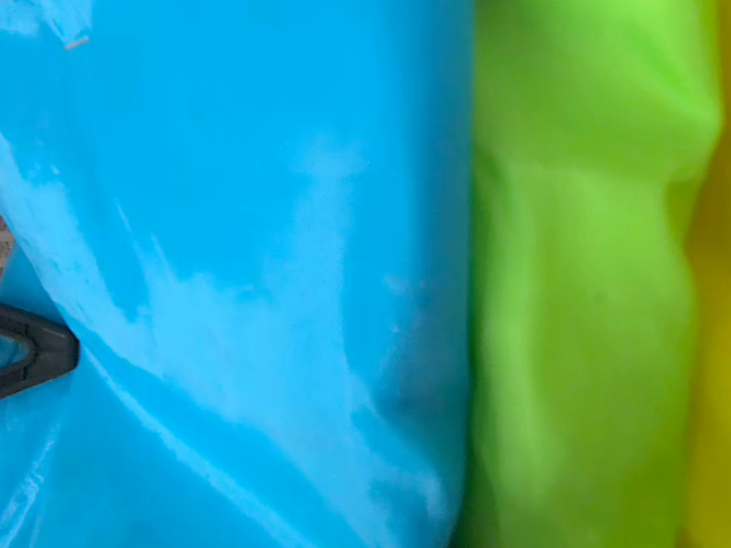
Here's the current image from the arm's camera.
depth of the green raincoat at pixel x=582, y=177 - 0.07 meters
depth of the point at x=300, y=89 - 0.08 meters
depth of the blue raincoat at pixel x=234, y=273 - 0.11 meters
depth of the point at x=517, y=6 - 0.07 meters
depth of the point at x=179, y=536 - 0.15 meters
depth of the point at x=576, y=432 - 0.08 meters
